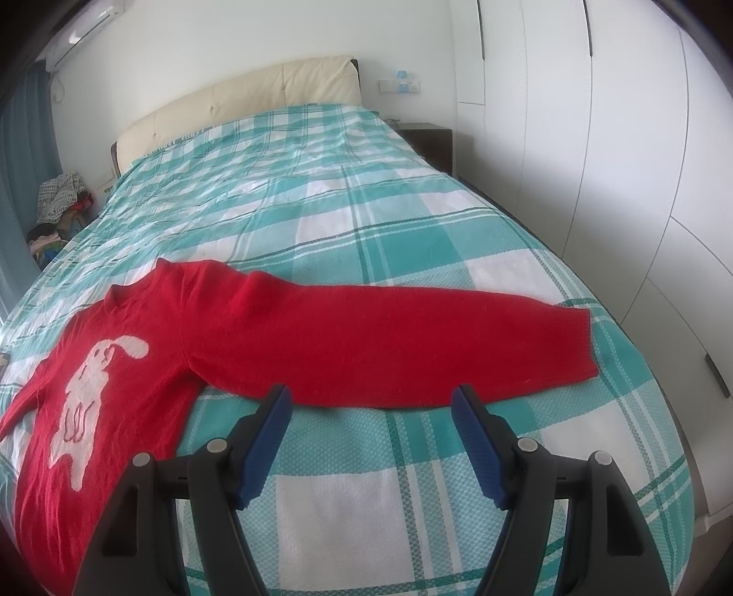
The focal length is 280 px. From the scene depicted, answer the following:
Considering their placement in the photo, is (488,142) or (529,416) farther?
(488,142)

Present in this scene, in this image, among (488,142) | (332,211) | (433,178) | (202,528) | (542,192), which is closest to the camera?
(202,528)

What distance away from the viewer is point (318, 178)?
0.517 meters

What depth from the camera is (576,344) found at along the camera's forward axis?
0.174 metres

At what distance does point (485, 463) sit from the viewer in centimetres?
7.6

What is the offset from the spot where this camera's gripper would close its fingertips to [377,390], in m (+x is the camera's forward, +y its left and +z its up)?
(0.054, -0.004, -0.014)

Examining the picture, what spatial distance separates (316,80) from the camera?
1.087 meters

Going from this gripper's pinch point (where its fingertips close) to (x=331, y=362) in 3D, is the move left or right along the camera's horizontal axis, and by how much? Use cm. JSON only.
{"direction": "left", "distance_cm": 2.9}

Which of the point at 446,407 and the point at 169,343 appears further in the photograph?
the point at 169,343

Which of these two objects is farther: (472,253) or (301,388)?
(472,253)

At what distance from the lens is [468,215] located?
302 mm

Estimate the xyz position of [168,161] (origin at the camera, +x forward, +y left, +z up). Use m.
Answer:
(1.025, 1.048, 0.802)

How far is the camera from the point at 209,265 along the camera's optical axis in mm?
299

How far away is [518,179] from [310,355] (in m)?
1.330

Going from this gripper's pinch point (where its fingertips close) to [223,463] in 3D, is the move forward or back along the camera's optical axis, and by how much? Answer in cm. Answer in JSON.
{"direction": "back", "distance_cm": 6.4}

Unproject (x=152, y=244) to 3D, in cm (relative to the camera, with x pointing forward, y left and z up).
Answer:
(41.8, 42.4, 13.8)

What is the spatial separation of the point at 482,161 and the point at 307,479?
1.703 meters

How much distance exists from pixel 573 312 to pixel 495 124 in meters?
1.423

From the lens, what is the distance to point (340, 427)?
175 millimetres

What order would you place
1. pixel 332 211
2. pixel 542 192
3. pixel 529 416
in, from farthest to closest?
pixel 542 192 > pixel 332 211 > pixel 529 416

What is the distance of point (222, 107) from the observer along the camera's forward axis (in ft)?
3.450

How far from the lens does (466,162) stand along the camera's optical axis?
153.9cm

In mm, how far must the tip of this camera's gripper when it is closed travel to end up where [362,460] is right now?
54

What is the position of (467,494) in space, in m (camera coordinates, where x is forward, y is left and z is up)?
(0.129, -0.055, -0.102)

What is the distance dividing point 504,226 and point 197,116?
166.3 cm

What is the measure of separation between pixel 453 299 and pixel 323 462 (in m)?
0.158

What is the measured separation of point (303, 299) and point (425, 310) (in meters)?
0.110
